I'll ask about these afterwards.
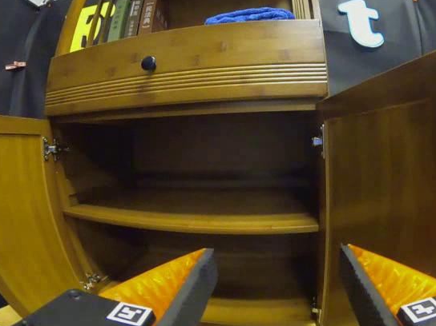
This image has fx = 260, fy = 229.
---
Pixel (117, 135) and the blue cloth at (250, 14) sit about four hundred ninety-three millimetres from each other.
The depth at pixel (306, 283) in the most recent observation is five hundred sixty-two millimetres.
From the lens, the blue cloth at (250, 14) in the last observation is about four hundred eleven millimetres away.
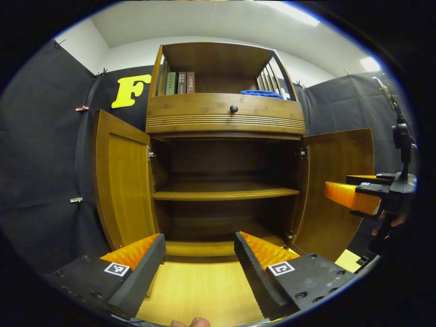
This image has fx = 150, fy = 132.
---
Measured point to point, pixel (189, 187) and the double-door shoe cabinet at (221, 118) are three hundred sixty-six millimetres apart.
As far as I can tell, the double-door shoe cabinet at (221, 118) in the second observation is four hundred forty-six millimetres from the camera.
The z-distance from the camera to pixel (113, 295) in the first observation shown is ninety-six millimetres.
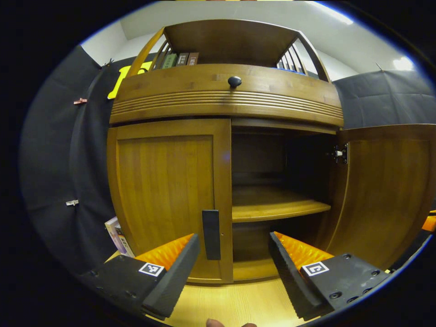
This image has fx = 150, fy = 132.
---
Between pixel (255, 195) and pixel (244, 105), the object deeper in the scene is pixel (255, 195).
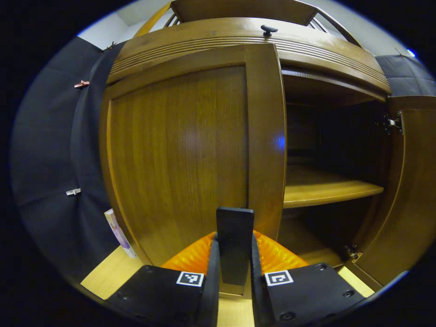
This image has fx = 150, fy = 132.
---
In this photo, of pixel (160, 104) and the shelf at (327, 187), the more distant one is the shelf at (327, 187).
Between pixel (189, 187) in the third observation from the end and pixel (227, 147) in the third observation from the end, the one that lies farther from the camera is pixel (227, 147) in the third observation from the end.
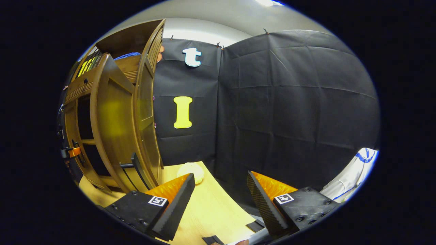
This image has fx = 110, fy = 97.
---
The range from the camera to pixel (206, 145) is one thousand one hundred twenty-nine millimetres.
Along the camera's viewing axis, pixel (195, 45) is eight hundred fifty-one millimetres out.
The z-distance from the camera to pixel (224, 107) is one thousand thirty-four millimetres.
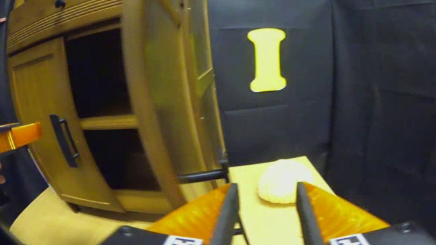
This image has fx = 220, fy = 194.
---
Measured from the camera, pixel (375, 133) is seven hundred forty-two millimetres away.
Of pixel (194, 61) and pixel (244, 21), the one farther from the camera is pixel (244, 21).
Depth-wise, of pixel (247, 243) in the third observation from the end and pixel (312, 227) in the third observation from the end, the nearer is pixel (247, 243) in the third observation from the end.
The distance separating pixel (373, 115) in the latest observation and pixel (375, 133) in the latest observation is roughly ninety-four millimetres.
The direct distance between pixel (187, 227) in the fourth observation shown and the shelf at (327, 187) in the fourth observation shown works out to two hundred sixty-six millimetres.
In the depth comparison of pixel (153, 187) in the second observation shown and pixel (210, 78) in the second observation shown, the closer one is pixel (153, 187) in the second observation shown.
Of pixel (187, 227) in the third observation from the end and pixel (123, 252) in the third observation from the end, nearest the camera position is pixel (187, 227) in the third observation from the end.
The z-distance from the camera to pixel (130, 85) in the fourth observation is one hundred sixty-five millimetres.
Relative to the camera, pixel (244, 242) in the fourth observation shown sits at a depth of one hundred four millimetres.
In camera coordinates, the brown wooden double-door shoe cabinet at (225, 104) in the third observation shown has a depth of two hundred sixty-three millimetres.
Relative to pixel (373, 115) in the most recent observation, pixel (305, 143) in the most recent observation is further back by three hundred fifty-one millimetres.
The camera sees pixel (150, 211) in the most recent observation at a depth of five hundred nineteen millimetres.
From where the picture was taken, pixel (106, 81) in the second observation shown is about seven hundred thirty-five millimetres away.
